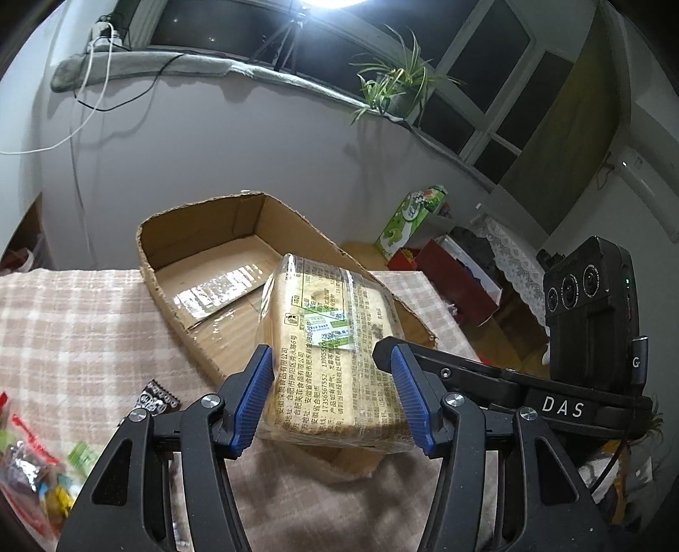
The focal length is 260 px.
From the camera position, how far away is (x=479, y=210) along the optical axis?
996 millimetres

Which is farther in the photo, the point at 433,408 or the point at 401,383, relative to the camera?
the point at 401,383

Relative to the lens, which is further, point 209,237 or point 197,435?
point 209,237

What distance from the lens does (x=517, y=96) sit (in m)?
1.270

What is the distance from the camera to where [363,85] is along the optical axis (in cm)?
44.5

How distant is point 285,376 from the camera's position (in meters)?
0.112

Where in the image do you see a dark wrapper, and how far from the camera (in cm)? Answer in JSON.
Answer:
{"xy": [157, 397], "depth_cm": 14.2}

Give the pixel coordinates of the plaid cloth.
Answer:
(72, 340)

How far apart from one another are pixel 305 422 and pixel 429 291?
1.159 ft

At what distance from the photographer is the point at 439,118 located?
1.411 m

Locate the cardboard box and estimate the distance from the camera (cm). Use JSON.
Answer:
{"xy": [204, 238], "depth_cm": 25.0}

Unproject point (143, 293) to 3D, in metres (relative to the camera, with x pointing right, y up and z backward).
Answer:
(-0.177, -0.010, -0.195)

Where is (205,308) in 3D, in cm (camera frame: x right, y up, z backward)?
(-11.7, -2.3, -21.5)

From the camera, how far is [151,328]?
0.592 ft

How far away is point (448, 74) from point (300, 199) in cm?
142.1

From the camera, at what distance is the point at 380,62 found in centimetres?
54.3

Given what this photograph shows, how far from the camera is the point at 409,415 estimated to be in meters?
0.083

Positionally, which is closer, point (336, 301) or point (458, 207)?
point (336, 301)

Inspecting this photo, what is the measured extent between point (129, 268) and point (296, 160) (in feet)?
1.825

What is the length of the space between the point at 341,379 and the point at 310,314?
0.129ft
